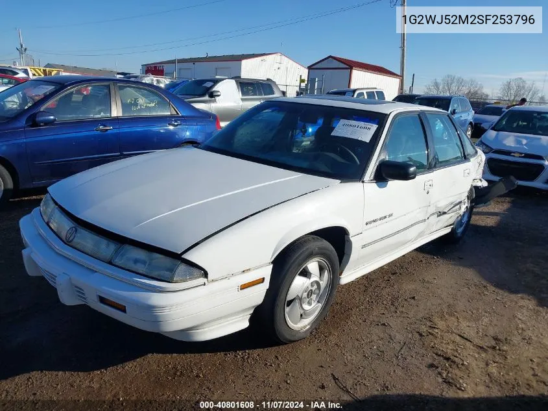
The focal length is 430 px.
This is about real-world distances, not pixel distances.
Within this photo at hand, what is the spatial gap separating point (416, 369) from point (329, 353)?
559 millimetres

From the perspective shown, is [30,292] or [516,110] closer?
[30,292]

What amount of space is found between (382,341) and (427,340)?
13.5 inches

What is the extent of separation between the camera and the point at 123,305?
86.4 inches

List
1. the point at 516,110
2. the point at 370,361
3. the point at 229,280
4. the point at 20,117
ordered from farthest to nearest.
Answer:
1. the point at 516,110
2. the point at 20,117
3. the point at 370,361
4. the point at 229,280

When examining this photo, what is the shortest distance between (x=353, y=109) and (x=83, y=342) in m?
2.68

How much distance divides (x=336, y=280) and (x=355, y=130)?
121 cm

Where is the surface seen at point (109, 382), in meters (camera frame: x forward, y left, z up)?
(2.43, 0.93, -0.99)

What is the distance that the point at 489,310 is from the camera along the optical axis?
3.64m

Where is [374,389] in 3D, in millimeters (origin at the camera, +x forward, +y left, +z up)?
(2562, -596, -1092)

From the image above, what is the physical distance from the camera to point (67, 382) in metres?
2.40

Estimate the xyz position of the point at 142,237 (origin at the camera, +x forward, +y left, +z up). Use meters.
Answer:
(2.28, 0.69, -0.17)

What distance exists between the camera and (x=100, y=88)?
5.63m

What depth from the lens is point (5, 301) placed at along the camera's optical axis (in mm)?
3131

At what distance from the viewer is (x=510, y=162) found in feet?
25.0

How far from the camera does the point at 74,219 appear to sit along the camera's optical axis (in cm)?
260

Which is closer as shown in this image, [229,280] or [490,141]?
[229,280]

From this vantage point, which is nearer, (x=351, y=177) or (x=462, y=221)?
(x=351, y=177)

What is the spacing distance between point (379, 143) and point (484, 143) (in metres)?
5.82

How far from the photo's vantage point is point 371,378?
2.66 metres

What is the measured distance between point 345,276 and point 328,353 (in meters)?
0.61

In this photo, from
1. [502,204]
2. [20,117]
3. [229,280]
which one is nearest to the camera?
[229,280]

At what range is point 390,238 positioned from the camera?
3.52 meters
